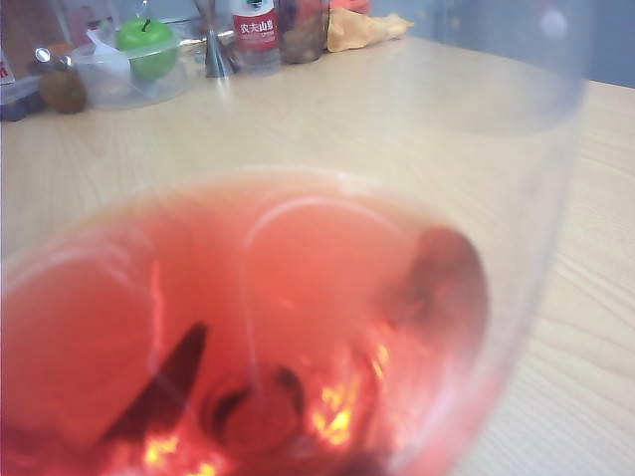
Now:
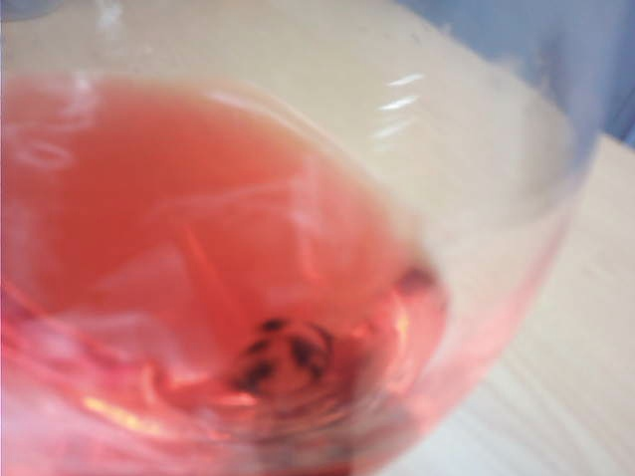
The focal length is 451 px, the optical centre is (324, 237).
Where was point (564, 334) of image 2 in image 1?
out of view
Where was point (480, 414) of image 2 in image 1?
out of view
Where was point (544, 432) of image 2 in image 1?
out of view
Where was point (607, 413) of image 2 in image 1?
out of view
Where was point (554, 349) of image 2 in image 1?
out of view
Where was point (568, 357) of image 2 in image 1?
out of view
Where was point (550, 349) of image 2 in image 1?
out of view
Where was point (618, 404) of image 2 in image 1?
out of view
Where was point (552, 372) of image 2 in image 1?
out of view
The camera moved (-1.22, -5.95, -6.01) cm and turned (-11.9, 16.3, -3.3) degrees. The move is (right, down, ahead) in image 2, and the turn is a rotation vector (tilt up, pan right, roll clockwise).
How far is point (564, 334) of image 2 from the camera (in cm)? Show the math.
Same point in image 1: out of view, so can't triangulate
Depth ≈ 32.7 cm
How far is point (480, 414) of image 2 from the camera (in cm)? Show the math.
Same point in image 1: out of view, so can't triangulate
Depth ≈ 27.5 cm
